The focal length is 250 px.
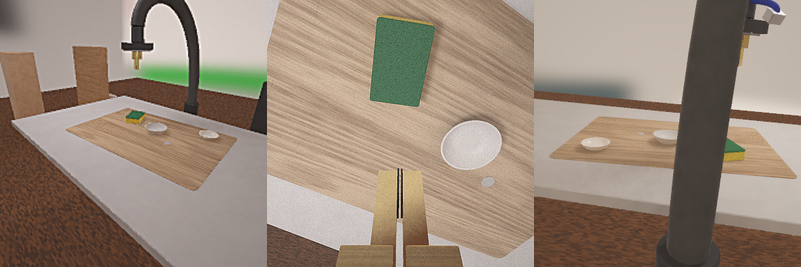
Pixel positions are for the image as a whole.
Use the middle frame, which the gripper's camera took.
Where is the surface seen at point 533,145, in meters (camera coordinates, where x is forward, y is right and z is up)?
(0.431, 0.233, -0.020)

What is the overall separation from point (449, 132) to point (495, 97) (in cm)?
8.9

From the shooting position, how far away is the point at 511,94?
37.9cm

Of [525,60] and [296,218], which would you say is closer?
[525,60]

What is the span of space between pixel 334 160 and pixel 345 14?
0.246m

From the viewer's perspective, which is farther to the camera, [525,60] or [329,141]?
[329,141]

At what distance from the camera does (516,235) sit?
56.7 centimetres

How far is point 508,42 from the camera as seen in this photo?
338mm

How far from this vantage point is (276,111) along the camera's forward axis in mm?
396

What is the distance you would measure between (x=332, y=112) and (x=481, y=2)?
0.265m

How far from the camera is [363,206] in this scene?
0.515 metres

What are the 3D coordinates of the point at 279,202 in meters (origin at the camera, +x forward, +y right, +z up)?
(0.512, -0.252, -0.143)

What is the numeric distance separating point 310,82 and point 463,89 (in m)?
0.231

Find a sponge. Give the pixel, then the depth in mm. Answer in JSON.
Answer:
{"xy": [400, 60], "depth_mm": 320}

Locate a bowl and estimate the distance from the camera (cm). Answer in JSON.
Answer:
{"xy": [471, 145], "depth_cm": 42.6}

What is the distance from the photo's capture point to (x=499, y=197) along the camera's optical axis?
500 mm

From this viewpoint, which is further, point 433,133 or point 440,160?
point 440,160

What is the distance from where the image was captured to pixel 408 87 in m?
0.341

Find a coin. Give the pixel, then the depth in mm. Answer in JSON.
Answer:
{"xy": [487, 181], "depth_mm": 474}

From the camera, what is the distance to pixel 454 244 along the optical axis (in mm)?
589
